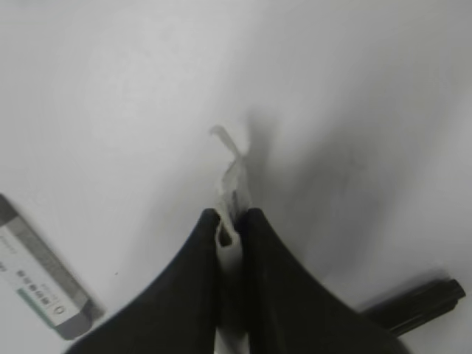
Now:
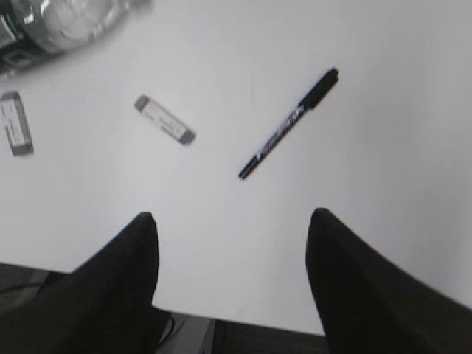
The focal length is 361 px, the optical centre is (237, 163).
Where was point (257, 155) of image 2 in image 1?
out of view
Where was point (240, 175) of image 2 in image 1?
out of view
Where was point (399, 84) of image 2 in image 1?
out of view
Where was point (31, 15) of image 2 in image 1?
out of view
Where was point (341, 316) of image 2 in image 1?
on the gripper
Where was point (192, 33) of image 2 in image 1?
[157, 99]
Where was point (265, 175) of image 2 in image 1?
out of view
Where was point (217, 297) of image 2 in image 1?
out of view
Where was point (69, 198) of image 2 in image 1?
out of view
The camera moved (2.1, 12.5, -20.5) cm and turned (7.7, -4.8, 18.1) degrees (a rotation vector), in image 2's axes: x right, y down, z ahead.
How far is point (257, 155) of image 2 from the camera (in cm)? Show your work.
Match in image 1: out of view, so can't triangulate
Estimated depth ~ 34.5 cm
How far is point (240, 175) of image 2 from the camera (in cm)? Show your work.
Match in image 1: out of view, so can't triangulate
Estimated depth ~ 35.0 cm
